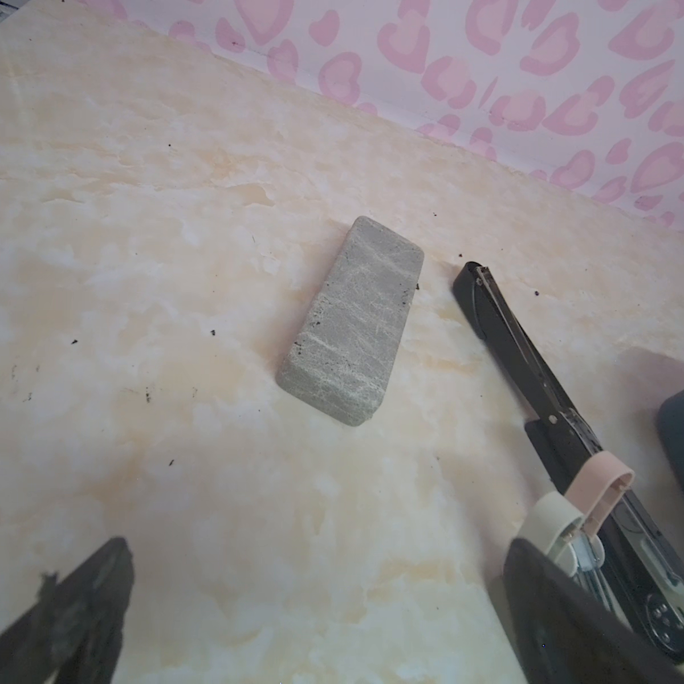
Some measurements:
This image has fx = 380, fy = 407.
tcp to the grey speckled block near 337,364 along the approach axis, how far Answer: Approx. 14.4 centimetres.
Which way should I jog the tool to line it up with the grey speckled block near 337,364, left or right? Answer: Right.
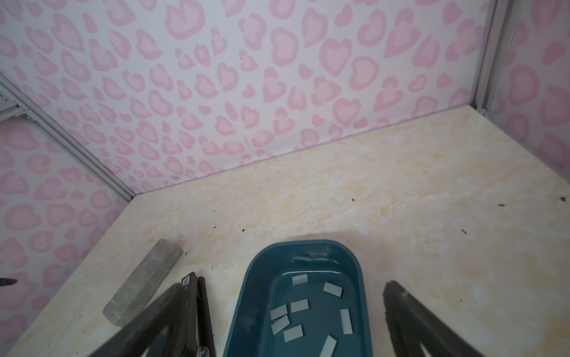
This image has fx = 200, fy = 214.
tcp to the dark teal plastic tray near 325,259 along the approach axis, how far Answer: Approx. 15.6 centimetres.
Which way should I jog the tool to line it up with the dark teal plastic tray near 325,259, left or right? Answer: Right.
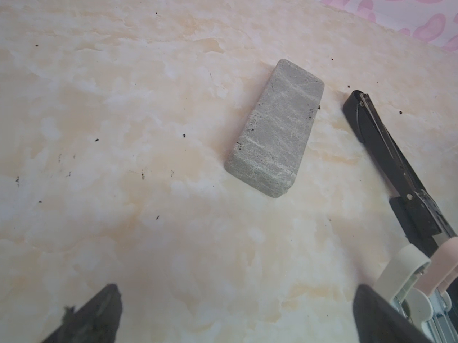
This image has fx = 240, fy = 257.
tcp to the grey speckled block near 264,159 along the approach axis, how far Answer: Approx. 14.0 centimetres.
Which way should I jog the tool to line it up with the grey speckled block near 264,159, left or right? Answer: Right.
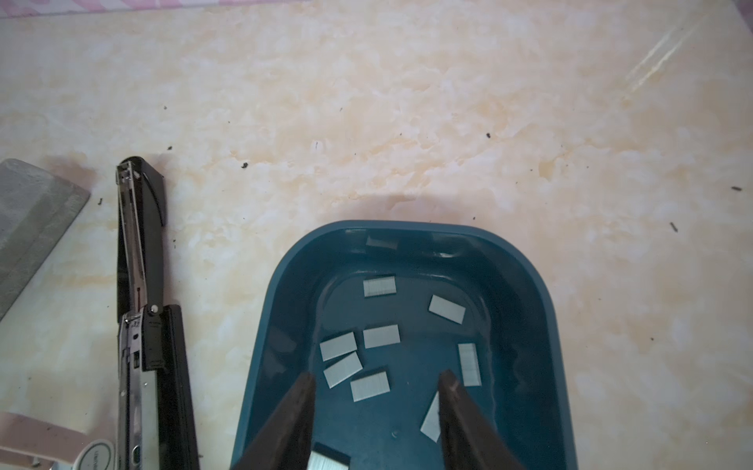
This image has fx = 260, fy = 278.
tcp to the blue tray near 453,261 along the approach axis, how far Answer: Approx. 10.3 centimetres.
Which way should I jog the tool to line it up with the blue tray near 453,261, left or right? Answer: Right.
